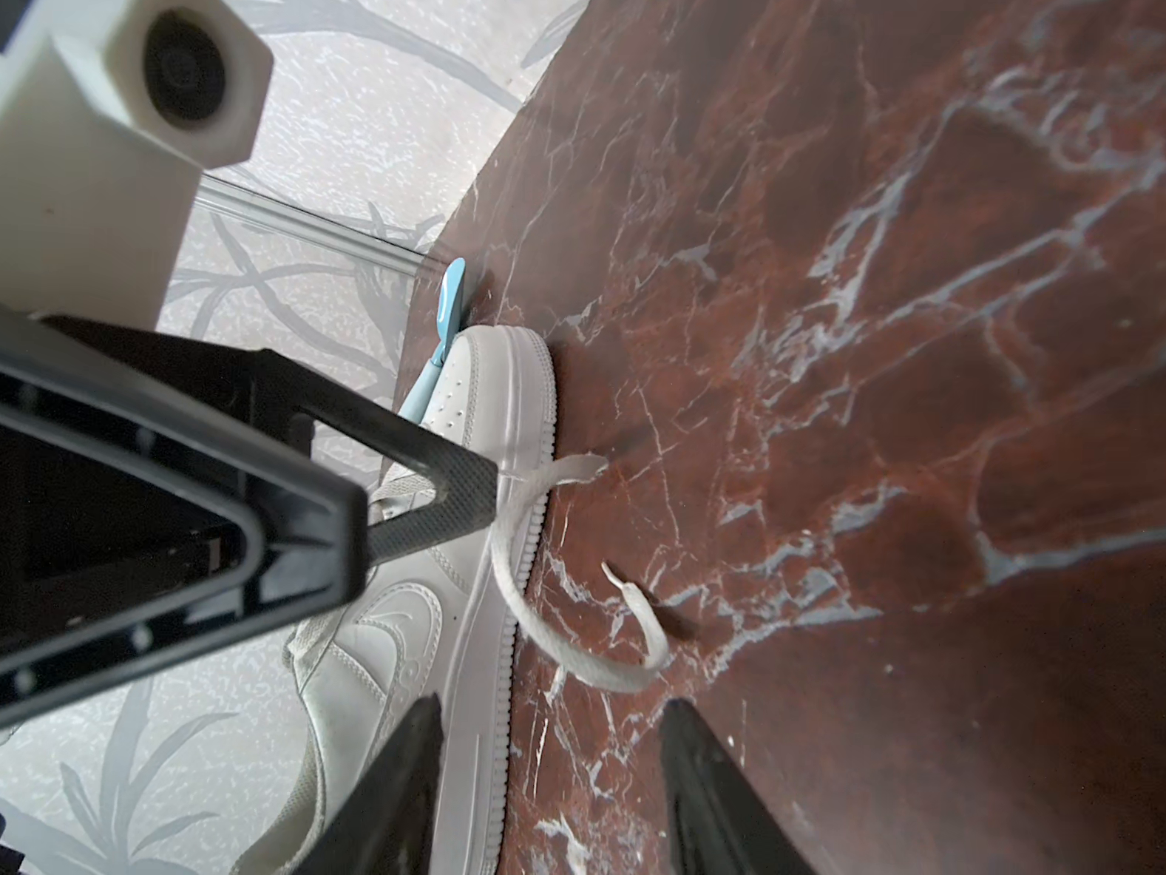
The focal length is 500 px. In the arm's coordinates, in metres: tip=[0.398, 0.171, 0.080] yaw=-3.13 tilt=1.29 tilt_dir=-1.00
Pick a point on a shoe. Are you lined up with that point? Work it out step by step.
Shoe: at (390, 640)
Going straight down, the gripper lands at: (792, 716)
Gap right in the picture ≈ -0.150 m
Gap up in the picture ≈ 0.030 m
Picture right, in the arm's axes = (cos(yaw), sin(yaw)) = (cos(-3.13), sin(-3.13)) = (-1.000, -0.012)
Picture up, in the arm's axes = (-sin(yaw), cos(yaw)) = (0.012, -1.000)
Move = gap right × picture right + gap up × picture up = -0.150 × (-1.000, -0.012) + 0.030 × (0.012, -1.000) = (0.150, -0.028) m
New position = tip + move = (0.398, 0.171) + (0.150, -0.028) = (0.548, 0.143) m
Length of the move = √(0.150² + (-0.028)²) = 0.153 m
Lined up (within 0.02 m)? 0.153 ≥ 0.02, so no
